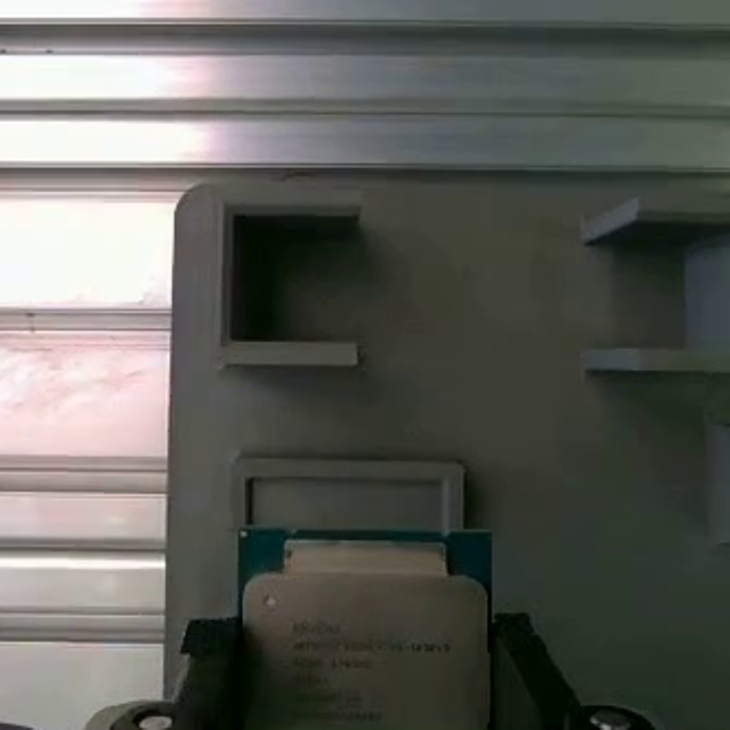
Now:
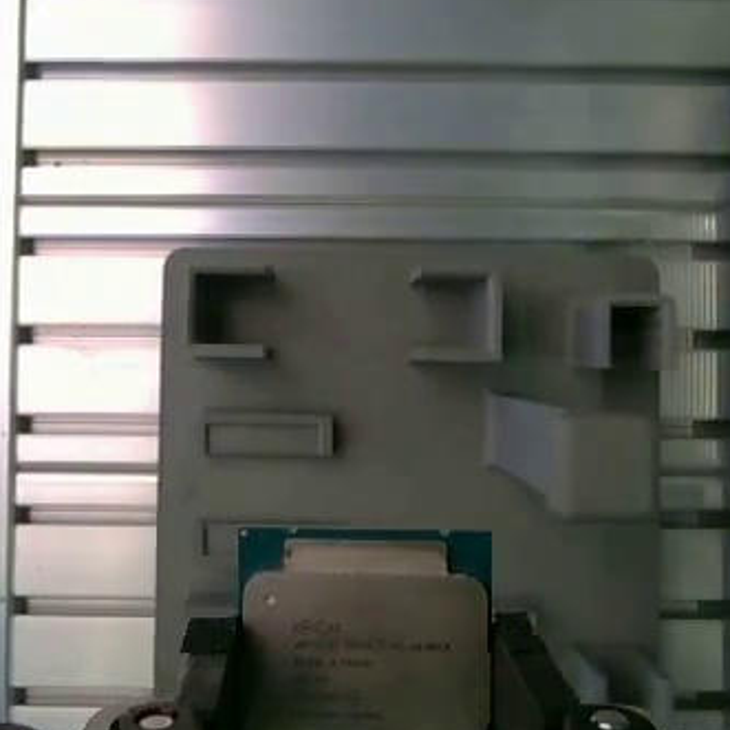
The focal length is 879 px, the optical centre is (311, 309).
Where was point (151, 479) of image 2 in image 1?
[152, 565]
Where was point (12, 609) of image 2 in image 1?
out of view
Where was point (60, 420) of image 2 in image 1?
[5, 467]
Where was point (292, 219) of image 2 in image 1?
[386, 138]
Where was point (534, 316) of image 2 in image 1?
out of view
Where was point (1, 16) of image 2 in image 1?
out of view
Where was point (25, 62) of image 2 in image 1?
out of view
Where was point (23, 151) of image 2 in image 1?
out of view
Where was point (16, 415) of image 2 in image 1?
out of view
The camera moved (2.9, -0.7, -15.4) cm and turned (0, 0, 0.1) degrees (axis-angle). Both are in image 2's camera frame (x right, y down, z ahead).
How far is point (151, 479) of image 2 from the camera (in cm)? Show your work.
Match in image 1: (152, 565)
Lens distortion: small
Corrected for the turn = (152, 565) rotated by (0, 0, -0.1) degrees = (152, 565)
Shift in y = 565 - 479 = 86 px
Pixels from centre = 565 - 309 = 256 px
Depth = (focal length * move down - pixels from centre * move ahead) / shift = (879 * (-0.7) - 256 * (-15.4)) / 86 = (-615.3 - (-3942.4)) / 86 = 3327.1 / 86 = 38.7 cm
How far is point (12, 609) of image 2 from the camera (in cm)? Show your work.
Match in image 1: out of view, so can't triangulate
Estimated depth ≈ 38.8 cm
